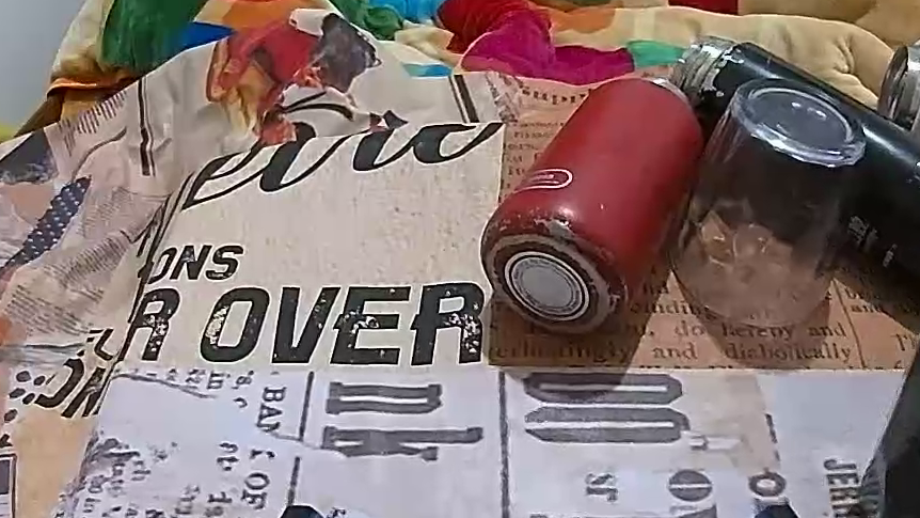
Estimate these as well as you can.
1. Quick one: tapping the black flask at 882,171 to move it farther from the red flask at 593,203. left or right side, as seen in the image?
Left.
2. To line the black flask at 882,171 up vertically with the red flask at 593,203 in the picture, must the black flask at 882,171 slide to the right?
No.
